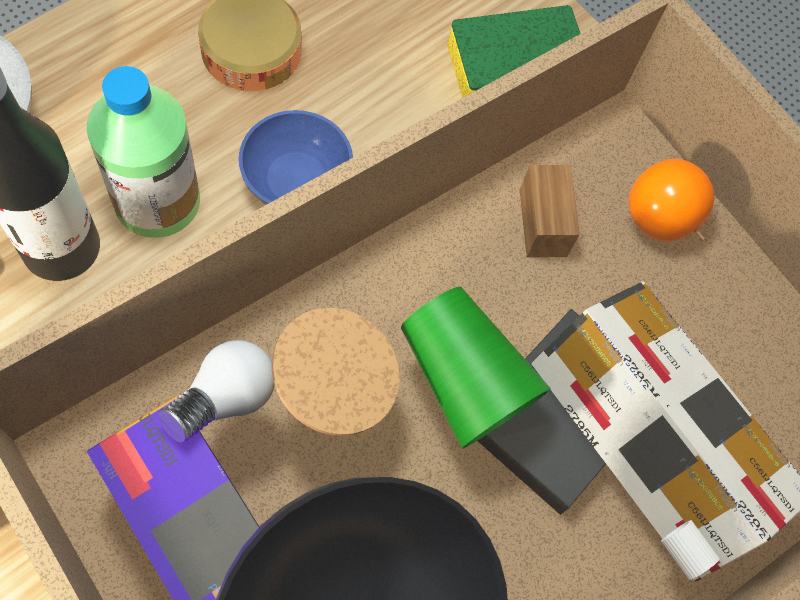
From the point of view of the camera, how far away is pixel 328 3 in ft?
2.961

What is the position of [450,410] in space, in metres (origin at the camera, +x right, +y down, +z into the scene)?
(0.034, 0.074, 0.685)

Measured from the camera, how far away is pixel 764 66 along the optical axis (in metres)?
2.066

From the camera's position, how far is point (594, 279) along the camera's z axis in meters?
0.818

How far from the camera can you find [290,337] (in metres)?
0.667

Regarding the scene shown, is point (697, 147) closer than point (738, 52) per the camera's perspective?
Yes

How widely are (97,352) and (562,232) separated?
355 millimetres

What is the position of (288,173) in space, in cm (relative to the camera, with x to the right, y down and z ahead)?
(-9.1, -10.3, 82.9)

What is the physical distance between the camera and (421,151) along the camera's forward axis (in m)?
0.736

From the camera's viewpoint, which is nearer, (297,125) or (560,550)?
(560,550)

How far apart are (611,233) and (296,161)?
265 millimetres

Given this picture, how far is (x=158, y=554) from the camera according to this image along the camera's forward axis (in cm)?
62.0

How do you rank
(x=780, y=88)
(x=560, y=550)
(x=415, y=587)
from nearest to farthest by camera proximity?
1. (x=415, y=587)
2. (x=560, y=550)
3. (x=780, y=88)

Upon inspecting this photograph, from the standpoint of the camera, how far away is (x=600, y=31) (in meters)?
0.767

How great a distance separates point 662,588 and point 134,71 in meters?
0.512

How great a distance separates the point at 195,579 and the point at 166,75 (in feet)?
1.442

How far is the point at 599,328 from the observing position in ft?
2.280
